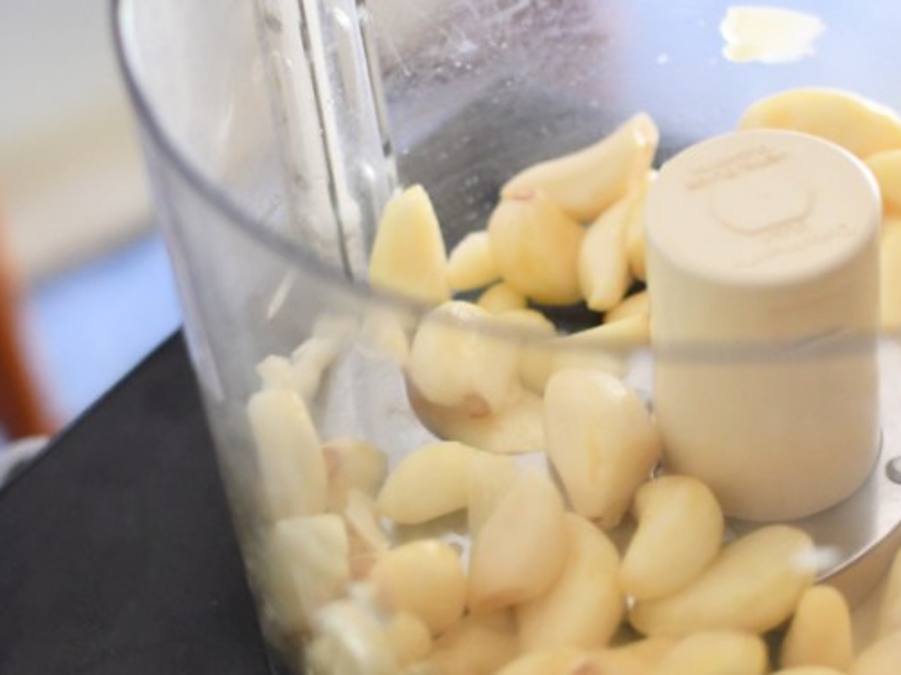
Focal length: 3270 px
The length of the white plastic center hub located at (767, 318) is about 0.06 meters.
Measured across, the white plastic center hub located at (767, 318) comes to 0.03 meters.
